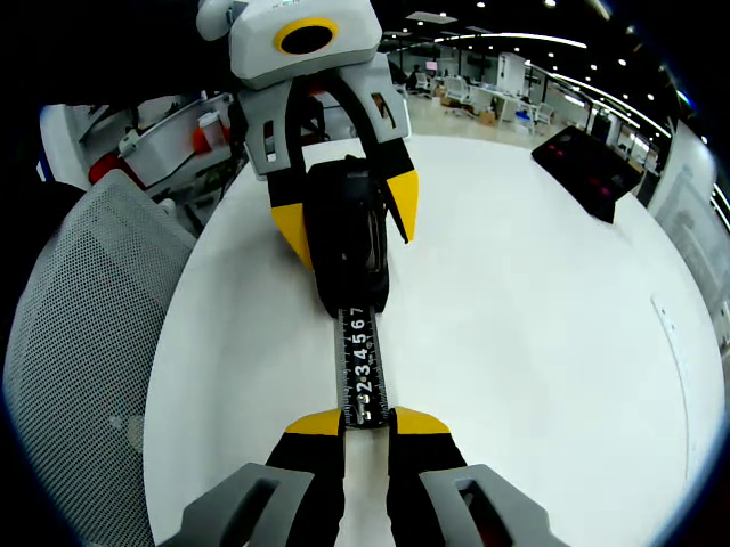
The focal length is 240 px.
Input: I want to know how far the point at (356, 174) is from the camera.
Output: approximately 12.0 cm
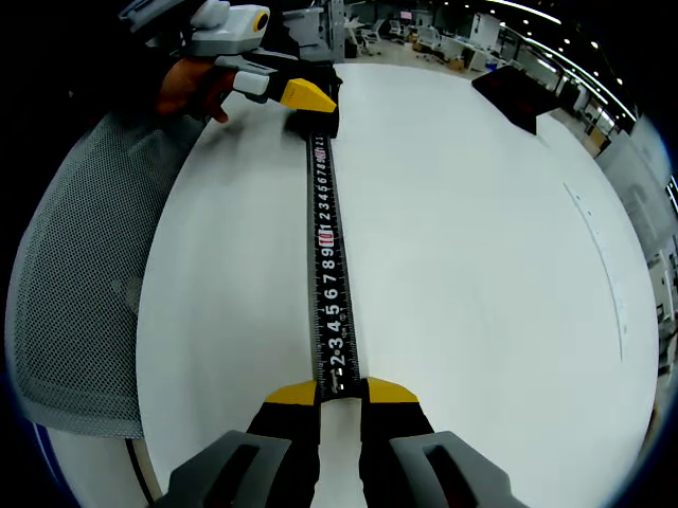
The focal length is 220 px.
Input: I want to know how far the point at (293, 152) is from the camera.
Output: approximately 20.9 cm
